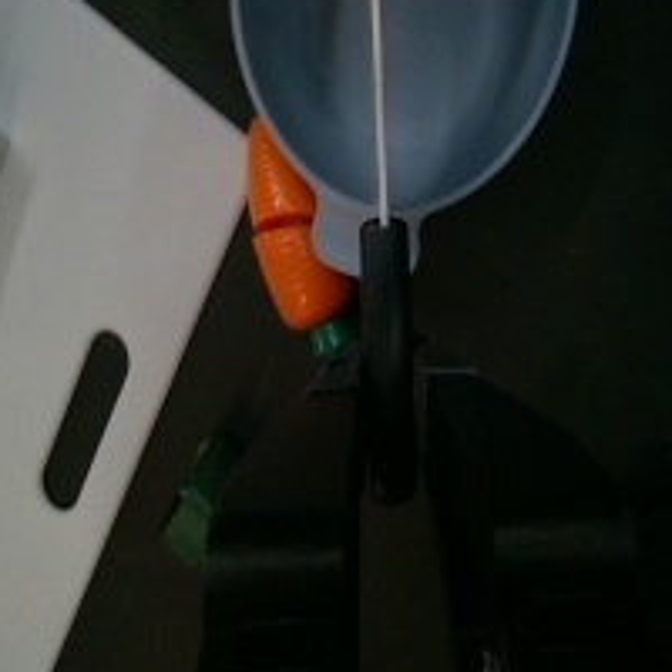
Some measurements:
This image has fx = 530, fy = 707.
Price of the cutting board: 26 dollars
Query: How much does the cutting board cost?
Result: The cutting board costs 26 dollars.
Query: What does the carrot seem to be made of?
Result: It seems to be made of shiny plastic.
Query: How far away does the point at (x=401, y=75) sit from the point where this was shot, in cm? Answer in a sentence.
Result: Seen from the camera, the point at (x=401, y=75) lies at a depth of 22.6 cm.
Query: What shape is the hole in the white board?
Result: The hole is a long slot with rounded ends.
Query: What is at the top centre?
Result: It is a grey-blue bowl.
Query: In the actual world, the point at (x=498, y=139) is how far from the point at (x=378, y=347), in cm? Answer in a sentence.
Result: A string stretched from the point at (x=498, y=139) to the point at (x=378, y=347) would measure 10.9 cm.
